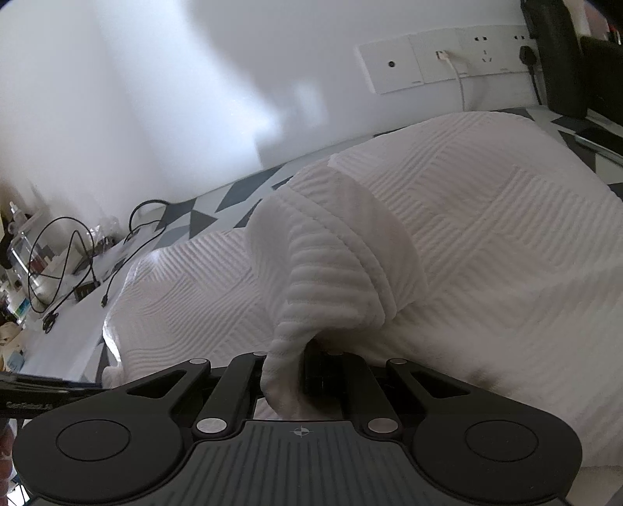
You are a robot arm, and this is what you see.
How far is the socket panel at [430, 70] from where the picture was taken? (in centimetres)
33.8 centimetres, roughly.
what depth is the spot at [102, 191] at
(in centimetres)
I'd estimate 59.3 centimetres.
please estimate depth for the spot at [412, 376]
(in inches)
3.0 inches from the camera.
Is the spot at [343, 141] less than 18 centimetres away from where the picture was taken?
nope
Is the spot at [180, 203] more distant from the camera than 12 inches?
yep
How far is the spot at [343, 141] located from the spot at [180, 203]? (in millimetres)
About 365 millimetres apart.
